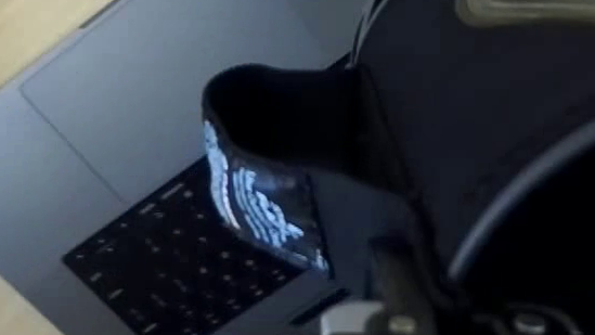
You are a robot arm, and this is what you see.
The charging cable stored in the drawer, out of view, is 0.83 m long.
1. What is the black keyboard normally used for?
It is used for typing on the computer.
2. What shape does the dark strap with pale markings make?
It bends round into a curved loop.
3. What depth does the camera see the surface at (31, 204) at?
504 mm
4. Find the depth of the open laptop seen at (180, 73).
482 mm
5. Estimate the distance that separates the open laptop seen at (180, 73) and the surface at (18, 43).
97 mm
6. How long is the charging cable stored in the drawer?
The charging cable is 0.83 m long.
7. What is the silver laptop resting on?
A light wooden surface.
